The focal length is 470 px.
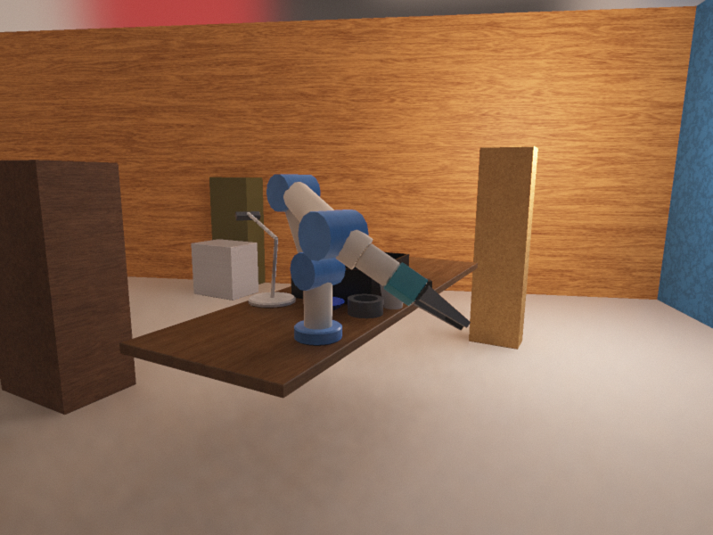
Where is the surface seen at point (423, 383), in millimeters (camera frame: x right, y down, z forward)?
(358, 619, 2491)

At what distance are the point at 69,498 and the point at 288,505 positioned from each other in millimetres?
737

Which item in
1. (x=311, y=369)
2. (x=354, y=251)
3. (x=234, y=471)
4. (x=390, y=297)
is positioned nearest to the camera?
(x=354, y=251)

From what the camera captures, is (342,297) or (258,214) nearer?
(342,297)

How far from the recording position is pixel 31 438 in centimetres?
193.5

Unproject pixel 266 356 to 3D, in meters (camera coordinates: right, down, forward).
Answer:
(-0.209, 0.207, 1.094)

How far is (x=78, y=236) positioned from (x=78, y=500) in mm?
1108

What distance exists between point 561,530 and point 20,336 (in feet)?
7.793

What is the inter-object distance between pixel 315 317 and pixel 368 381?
1437 mm

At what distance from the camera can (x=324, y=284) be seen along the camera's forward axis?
1166 millimetres

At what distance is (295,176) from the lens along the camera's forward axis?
3.905 feet

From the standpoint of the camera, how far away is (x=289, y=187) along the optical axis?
114.9 cm

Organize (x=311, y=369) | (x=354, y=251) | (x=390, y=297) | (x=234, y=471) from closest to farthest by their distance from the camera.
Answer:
(x=354, y=251) → (x=311, y=369) → (x=390, y=297) → (x=234, y=471)

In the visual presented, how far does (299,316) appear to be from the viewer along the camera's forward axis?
140.6 centimetres

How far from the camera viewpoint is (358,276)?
1516 mm

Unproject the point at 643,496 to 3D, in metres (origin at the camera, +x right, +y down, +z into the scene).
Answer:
(0.994, 0.791, 1.619)

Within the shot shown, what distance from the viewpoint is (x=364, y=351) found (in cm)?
294.5

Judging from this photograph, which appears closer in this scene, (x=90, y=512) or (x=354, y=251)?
(x=354, y=251)

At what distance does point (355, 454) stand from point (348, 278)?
0.768 m

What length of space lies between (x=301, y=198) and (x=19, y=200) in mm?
1643

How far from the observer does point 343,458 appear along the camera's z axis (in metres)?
1.817

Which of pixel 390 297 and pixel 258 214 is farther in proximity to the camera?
pixel 258 214

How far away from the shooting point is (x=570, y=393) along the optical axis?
2395 mm
